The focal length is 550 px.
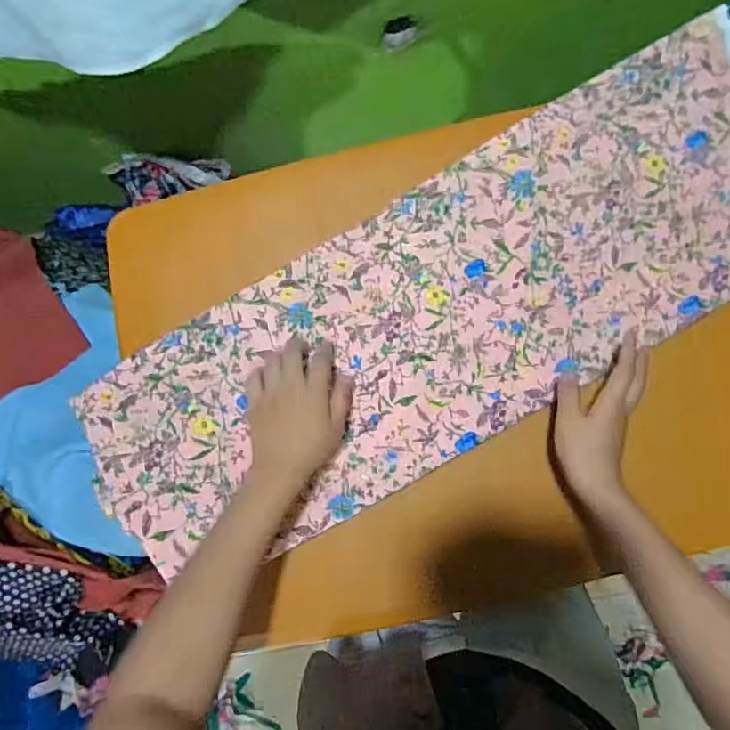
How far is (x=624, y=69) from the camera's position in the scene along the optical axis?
0.58m

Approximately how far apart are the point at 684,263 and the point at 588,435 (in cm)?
23.4

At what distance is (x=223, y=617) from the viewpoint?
0.39 m

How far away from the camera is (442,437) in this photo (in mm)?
542

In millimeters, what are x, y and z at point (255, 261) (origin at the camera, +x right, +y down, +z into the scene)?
(-118, -111, 624)

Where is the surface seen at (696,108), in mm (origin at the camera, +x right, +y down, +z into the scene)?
(341, -262, 576)

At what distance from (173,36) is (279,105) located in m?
0.36

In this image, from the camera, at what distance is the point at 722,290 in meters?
0.54

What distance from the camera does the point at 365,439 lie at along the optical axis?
0.55m

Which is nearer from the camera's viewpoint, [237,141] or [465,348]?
[465,348]

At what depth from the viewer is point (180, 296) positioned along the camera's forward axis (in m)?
0.60

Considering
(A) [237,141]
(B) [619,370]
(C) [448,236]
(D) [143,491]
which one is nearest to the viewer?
(B) [619,370]

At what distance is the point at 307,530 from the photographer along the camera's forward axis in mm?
530

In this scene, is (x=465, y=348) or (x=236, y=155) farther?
(x=236, y=155)

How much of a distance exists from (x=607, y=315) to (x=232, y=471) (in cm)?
40.5

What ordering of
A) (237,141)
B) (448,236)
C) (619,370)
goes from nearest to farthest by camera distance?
1. (619,370)
2. (448,236)
3. (237,141)

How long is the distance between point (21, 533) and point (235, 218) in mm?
510

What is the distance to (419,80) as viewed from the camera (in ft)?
3.31

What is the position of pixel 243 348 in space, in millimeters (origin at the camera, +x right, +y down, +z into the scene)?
(-121, -15, 566)

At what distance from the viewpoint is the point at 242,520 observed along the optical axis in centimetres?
43.9

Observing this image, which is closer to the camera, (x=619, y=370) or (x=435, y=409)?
(x=619, y=370)

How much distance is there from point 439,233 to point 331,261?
11.2 cm
